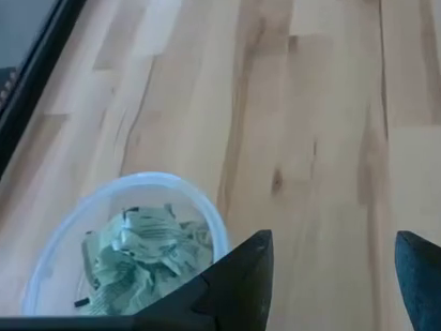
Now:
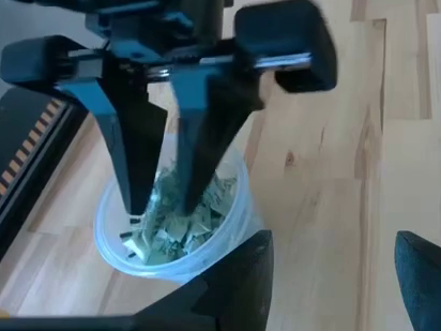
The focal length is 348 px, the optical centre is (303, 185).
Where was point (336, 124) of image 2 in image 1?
[331, 133]
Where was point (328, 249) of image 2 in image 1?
[332, 299]
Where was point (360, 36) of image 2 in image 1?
[351, 16]
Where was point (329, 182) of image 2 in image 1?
[327, 210]
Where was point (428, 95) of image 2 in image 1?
out of view
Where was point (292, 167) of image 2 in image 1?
[281, 191]
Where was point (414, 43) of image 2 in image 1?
[418, 23]
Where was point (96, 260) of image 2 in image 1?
hidden
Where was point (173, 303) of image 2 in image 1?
on the gripper
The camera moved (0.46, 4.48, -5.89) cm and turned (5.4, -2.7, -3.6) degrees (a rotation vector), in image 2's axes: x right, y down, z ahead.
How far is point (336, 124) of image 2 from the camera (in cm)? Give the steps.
Match in image 1: (331, 133)
Lens distortion: small
With the camera's turn undone = (331, 133) rotated by (-5.4, 2.7, 3.6) degrees = (349, 168)
Shift in y = 168 − 124 = 44 px
Pixels from centre = 168 − 185 = -17 px
Depth = (focal length × move down − pixels from centre × move ahead) ÷ shift = (348 × 4.48 − (-17) × (-5.89)) ÷ 44 = (1559.04 − 100.13) ÷ 44 = 1458.91 ÷ 44 = 33.2 cm
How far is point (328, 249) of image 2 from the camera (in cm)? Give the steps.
Match in image 1: (332, 299)
Lens distortion: small
With the camera's turn undone = (332, 299) rotated by (-5.4, 2.7, 3.6) degrees = (341, 339)
Shift in y = 339 − 249 = 90 px
Pixels from centre = 339 − 185 = 154 px
Depth = (focal length × move down − pixels from centre × move ahead) ÷ shift = (348 × 4.48 − 154 × (-5.89)) ÷ 90 = (1559.04 − (-907.06)) ÷ 90 = 2466.1 ÷ 90 = 27.4 cm
